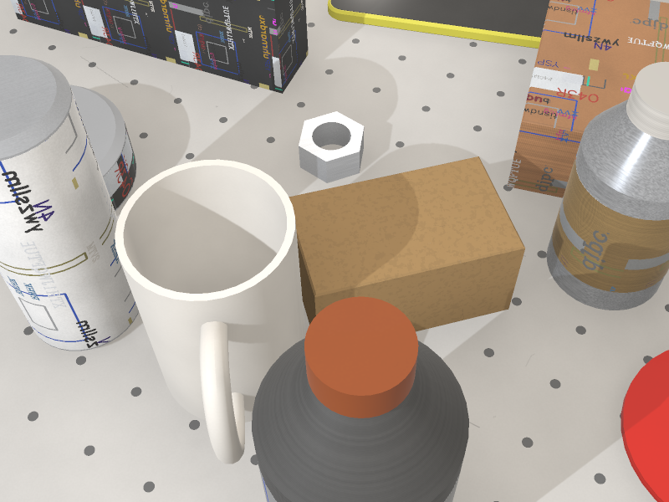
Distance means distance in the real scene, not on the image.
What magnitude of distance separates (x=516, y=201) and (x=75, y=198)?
0.226 metres

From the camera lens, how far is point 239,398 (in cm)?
34.1

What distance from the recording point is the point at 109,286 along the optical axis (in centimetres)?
36.0

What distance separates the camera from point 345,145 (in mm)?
457

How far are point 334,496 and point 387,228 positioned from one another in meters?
0.152

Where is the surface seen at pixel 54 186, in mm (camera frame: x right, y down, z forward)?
(-101, -23, 302)

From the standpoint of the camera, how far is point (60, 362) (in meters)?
0.383

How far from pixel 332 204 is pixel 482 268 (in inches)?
2.80

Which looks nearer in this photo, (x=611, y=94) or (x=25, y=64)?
(x=25, y=64)

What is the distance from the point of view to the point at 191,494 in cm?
34.5

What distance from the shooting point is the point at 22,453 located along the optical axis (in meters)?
0.357

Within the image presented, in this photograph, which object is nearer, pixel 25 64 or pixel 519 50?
pixel 25 64

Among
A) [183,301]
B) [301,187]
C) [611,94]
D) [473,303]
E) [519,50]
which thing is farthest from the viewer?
[519,50]

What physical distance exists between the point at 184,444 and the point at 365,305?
163mm

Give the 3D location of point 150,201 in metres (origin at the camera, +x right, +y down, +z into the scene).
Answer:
(-0.070, -0.019, 0.321)

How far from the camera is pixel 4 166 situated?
284 millimetres

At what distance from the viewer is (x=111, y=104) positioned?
43.6 cm
